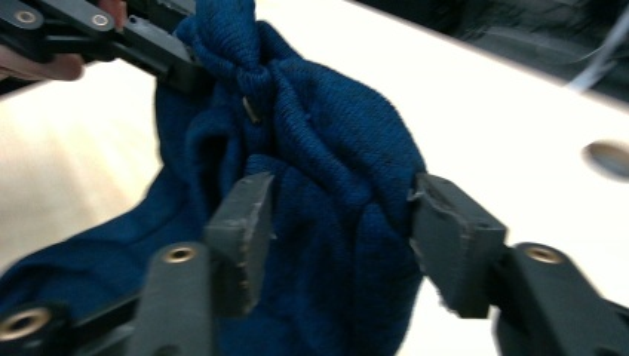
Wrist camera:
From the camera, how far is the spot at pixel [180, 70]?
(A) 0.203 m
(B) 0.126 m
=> B
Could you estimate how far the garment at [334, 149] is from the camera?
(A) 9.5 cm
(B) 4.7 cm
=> A
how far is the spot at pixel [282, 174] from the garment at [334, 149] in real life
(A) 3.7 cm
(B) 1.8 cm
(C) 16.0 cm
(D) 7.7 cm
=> B
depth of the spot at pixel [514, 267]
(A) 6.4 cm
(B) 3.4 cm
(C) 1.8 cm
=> A
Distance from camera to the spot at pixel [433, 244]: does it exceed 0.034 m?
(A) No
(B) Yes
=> B
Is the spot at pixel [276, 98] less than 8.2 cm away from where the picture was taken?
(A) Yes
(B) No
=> B
